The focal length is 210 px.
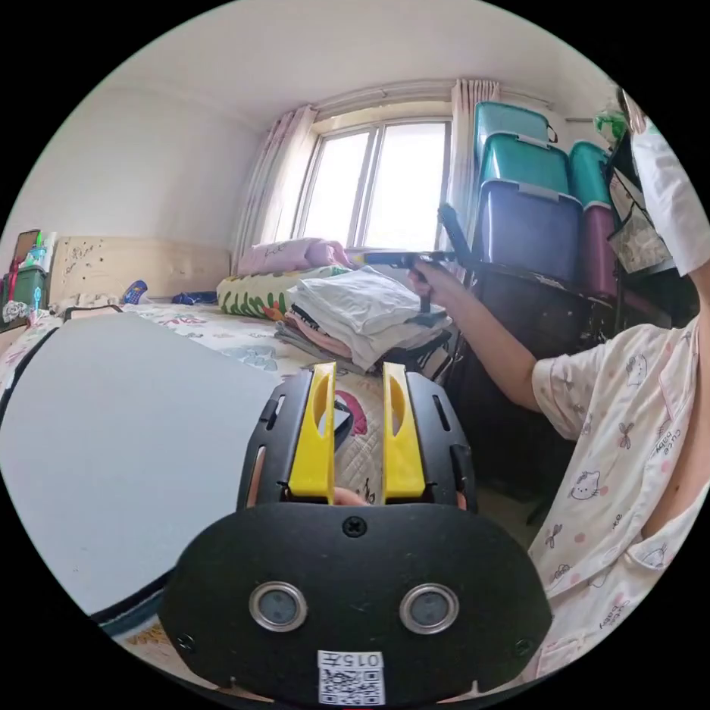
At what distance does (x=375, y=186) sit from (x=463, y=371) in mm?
2057

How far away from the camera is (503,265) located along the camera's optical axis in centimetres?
62.8

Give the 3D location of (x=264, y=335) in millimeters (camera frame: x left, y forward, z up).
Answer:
(348, 770, 76)

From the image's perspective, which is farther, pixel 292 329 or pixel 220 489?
pixel 292 329

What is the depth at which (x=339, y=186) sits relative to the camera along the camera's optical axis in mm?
1946

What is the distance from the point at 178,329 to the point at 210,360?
17.23 inches

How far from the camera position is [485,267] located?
0.66 m

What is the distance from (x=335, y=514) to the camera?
4.8 centimetres

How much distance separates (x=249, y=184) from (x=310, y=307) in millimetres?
2670

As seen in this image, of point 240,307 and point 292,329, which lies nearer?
point 292,329

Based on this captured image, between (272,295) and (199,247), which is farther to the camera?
(199,247)

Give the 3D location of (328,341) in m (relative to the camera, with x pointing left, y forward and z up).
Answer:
(0.077, 0.613, 0.040)

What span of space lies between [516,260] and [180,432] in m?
1.10

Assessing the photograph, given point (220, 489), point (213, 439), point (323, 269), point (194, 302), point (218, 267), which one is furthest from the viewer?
point (218, 267)

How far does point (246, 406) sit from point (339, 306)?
40.9cm

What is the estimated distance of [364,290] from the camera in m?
0.60

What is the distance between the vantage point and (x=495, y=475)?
0.75 m

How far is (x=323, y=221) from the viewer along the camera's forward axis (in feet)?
6.96

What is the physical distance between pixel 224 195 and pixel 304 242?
2.11 m

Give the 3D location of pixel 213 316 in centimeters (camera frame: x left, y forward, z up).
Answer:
(86.4, 112.1, 23.8)

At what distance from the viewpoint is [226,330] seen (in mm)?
754

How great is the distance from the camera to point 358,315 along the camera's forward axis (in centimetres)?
55.4

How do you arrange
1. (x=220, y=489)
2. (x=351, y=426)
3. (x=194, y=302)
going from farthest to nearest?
1. (x=194, y=302)
2. (x=351, y=426)
3. (x=220, y=489)
